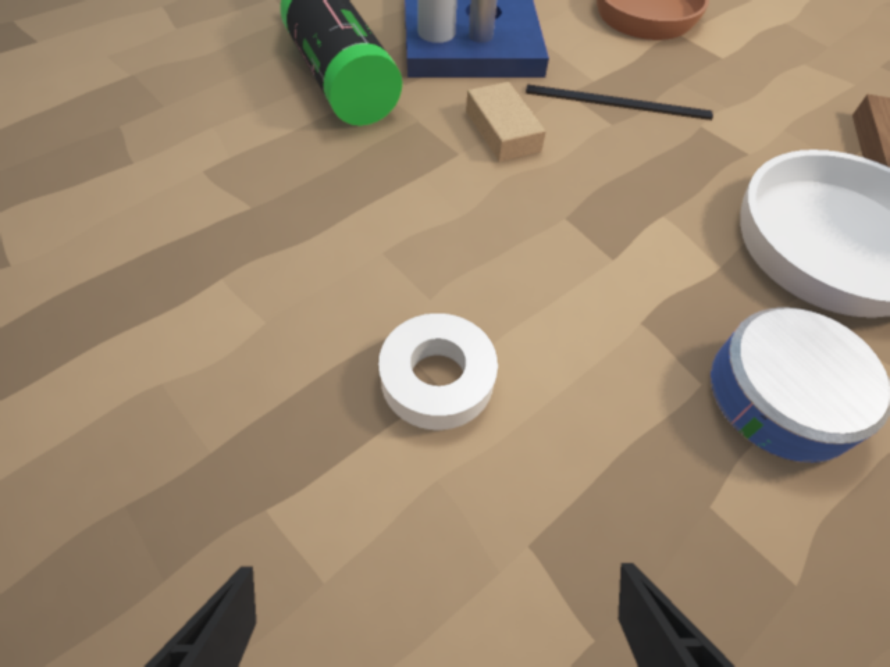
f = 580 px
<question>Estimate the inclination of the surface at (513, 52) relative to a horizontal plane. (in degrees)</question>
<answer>2</answer>
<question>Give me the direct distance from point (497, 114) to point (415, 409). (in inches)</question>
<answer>10.2</answer>
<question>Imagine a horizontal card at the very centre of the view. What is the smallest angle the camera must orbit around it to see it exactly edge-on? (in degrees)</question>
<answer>56</answer>
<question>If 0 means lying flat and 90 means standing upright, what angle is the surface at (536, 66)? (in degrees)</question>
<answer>89</answer>
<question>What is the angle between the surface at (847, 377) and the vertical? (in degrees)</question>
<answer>90</answer>
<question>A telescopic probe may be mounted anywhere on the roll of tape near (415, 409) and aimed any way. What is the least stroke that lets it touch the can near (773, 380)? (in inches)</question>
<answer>5.0</answer>
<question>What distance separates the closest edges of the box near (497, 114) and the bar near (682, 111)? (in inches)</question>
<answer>0.9</answer>
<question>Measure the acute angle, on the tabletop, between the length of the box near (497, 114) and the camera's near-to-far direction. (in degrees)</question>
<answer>24</answer>
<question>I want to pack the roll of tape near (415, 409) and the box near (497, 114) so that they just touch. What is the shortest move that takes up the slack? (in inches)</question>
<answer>6.4</answer>
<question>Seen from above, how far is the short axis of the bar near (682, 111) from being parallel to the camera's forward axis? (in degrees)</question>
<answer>11</answer>
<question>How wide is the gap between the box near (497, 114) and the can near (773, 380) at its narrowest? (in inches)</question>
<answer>8.0</answer>
